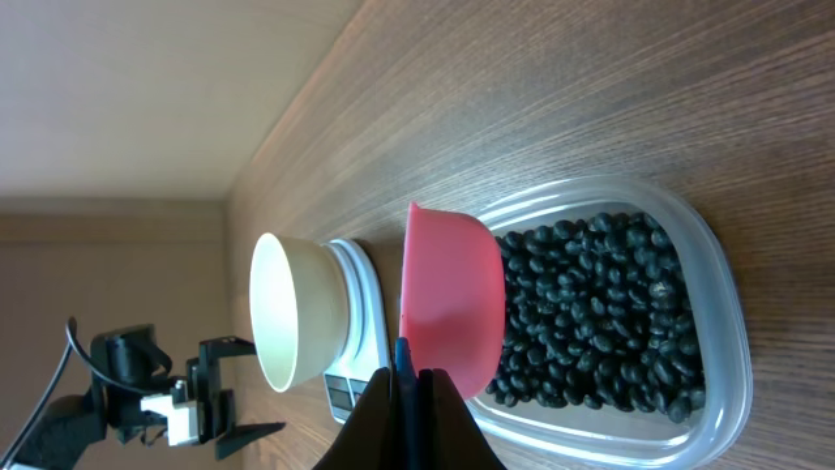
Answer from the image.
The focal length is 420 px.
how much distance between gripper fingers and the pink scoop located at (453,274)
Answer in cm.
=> 4.8 cm
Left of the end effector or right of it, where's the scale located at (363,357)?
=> left
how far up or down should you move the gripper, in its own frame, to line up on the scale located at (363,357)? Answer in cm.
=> down: 23.3 cm
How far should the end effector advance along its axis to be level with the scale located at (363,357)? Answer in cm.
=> 28.1 cm
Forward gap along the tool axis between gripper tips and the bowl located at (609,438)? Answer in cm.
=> 5.8 cm
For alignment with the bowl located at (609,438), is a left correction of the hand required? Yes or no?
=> no
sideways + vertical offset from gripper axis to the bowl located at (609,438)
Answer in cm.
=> right: 8.5 cm / down: 8.6 cm
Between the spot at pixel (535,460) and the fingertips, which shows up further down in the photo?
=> the spot at pixel (535,460)
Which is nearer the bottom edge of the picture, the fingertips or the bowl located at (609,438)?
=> the bowl located at (609,438)
